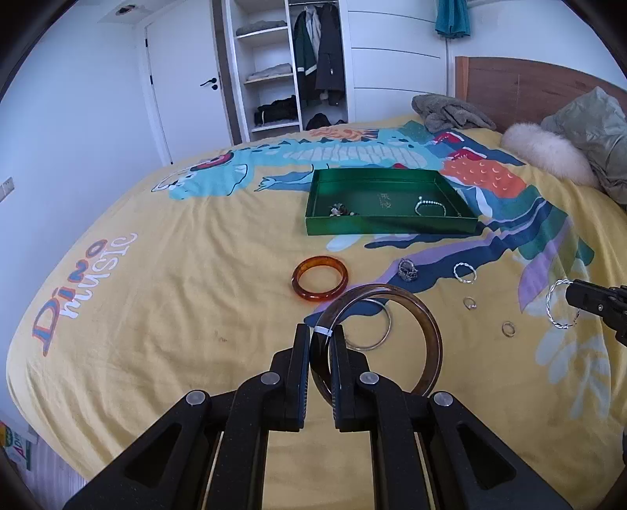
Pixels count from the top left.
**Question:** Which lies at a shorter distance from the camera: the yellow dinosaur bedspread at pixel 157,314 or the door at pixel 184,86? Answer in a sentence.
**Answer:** Out of the yellow dinosaur bedspread at pixel 157,314 and the door at pixel 184,86, closest to the camera is the yellow dinosaur bedspread.

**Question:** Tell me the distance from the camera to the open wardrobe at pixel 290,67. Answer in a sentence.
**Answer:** The range from the camera to the open wardrobe at pixel 290,67 is 1219 mm.

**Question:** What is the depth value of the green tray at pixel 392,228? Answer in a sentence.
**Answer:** The range from the camera to the green tray at pixel 392,228 is 372 mm.

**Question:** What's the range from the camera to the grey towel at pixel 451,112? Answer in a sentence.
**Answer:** In this image, the depth of the grey towel at pixel 451,112 is roughly 684 mm.

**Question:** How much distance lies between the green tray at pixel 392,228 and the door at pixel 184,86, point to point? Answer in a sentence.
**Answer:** The real-world distance between the green tray at pixel 392,228 and the door at pixel 184,86 is approximately 2249 mm.

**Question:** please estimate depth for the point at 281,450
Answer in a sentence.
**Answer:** The point at 281,450 sits 171 mm from the camera.

